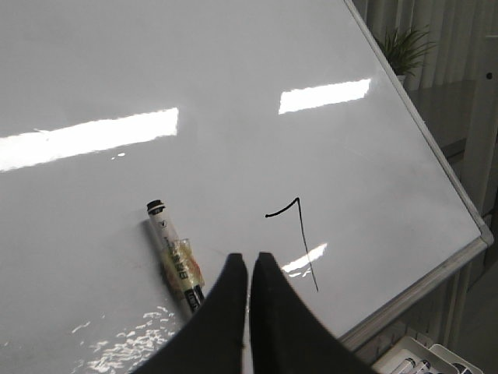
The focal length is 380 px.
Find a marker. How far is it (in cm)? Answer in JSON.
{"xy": [184, 276], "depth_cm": 31.6}
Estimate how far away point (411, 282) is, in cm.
48.5
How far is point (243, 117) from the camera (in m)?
0.456
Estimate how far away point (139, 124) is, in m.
0.383
